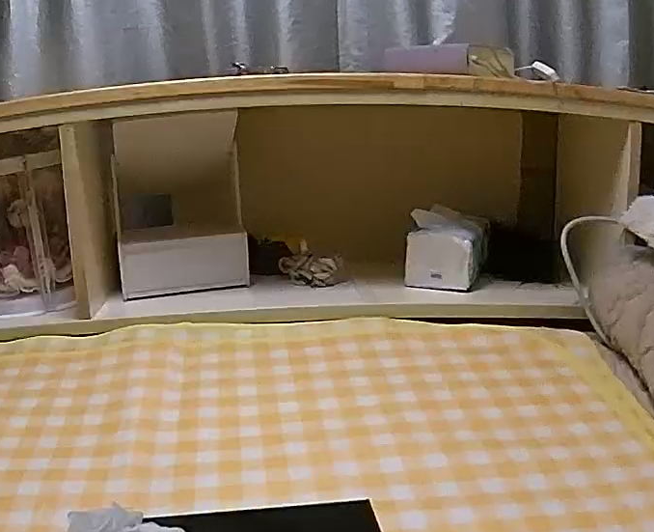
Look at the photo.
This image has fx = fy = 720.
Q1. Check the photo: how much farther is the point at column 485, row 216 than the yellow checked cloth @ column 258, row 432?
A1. 0.485m

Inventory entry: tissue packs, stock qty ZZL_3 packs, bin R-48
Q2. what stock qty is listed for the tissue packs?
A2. ZZL_3 packs

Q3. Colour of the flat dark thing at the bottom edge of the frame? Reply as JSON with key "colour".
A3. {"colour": "black"}

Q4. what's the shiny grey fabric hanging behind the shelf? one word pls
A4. Curtain

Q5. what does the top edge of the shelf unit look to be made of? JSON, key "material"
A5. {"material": "wood"}

